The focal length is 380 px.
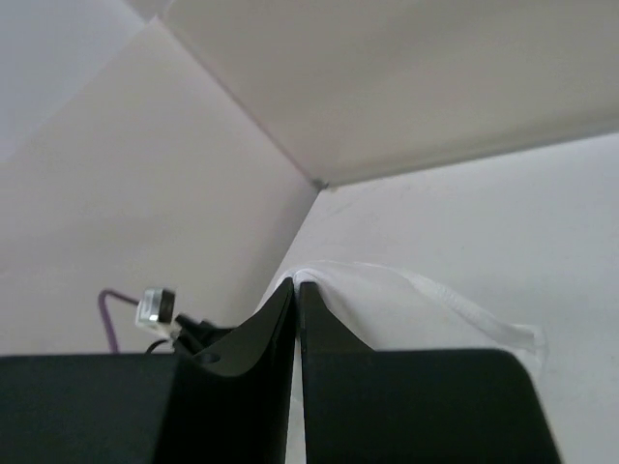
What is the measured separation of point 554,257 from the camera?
1.628 ft

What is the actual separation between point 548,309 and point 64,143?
0.825 meters

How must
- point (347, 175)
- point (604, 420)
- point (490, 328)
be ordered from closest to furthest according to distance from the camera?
point (604, 420) → point (490, 328) → point (347, 175)

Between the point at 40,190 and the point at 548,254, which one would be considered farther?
the point at 40,190

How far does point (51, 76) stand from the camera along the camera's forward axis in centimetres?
68.3

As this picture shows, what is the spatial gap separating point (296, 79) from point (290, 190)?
1.178 ft

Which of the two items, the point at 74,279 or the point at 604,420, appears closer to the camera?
the point at 604,420

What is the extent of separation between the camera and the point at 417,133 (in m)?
0.745

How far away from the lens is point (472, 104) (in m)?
0.634

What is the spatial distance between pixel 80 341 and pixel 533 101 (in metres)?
0.884

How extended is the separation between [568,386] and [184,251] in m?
0.725

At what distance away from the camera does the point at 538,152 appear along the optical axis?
62.0 cm

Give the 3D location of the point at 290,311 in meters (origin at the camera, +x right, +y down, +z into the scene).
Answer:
(-0.006, 0.023, 0.113)

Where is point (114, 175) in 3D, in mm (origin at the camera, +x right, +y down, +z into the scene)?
(-392, -120, 753)

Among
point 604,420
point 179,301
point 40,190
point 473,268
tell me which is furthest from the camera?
point 179,301

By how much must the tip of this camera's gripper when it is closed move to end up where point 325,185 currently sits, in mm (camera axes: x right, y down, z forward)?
(44, -155, 879)

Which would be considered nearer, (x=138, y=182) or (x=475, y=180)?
(x=475, y=180)

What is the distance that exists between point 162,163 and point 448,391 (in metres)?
0.872

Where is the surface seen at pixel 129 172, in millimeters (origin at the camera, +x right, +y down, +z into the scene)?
(-372, -129, 773)

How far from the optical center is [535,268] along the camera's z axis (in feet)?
1.652

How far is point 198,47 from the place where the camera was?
2.645 feet

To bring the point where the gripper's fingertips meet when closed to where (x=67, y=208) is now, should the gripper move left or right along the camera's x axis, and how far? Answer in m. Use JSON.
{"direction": "left", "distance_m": 0.446}

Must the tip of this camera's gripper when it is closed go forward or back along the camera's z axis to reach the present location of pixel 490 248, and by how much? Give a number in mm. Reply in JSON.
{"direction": "forward", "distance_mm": 418}

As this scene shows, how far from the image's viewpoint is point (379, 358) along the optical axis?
34mm

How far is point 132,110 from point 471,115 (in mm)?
660

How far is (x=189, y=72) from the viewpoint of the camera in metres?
0.865

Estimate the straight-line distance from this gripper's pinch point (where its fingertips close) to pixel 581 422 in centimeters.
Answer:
39.4
